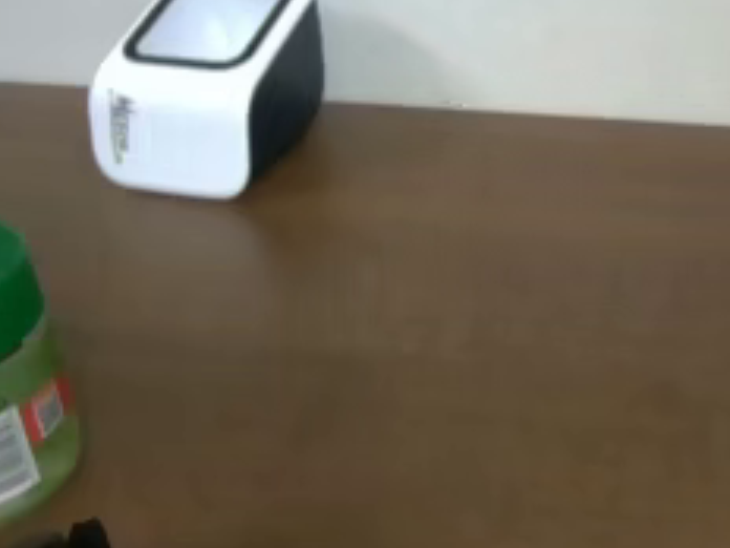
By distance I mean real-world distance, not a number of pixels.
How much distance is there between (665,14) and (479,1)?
0.111 m

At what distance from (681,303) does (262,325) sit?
0.592 feet

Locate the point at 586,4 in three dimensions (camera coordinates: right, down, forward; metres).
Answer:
(0.130, -0.159, 0.583)

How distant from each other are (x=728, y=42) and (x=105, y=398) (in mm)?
385

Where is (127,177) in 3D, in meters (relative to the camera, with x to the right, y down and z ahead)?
(-0.119, -0.051, 0.572)

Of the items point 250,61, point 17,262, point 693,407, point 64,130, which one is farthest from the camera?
point 64,130

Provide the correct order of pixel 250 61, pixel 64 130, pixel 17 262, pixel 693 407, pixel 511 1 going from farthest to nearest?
pixel 64 130
pixel 511 1
pixel 250 61
pixel 693 407
pixel 17 262

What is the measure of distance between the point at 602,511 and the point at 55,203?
352mm

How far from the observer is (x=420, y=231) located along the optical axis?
0.513 m

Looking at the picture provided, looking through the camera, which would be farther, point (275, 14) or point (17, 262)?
point (275, 14)

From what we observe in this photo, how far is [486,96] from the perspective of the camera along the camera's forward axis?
0.634 meters

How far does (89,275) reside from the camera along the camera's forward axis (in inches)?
19.89

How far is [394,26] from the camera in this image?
0.629 metres

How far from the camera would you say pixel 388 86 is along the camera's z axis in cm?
65.1

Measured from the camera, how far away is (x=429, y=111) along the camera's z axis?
2.113ft

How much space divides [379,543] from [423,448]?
0.046 metres

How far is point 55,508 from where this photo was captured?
14.71 inches

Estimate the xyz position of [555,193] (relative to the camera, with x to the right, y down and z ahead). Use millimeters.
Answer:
(101, -43, 534)

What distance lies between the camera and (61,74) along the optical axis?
0.721 meters

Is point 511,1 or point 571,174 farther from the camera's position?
point 511,1

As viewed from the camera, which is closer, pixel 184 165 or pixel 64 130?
pixel 184 165

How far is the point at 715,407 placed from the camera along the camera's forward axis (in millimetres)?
375

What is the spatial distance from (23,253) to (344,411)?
12.4 cm
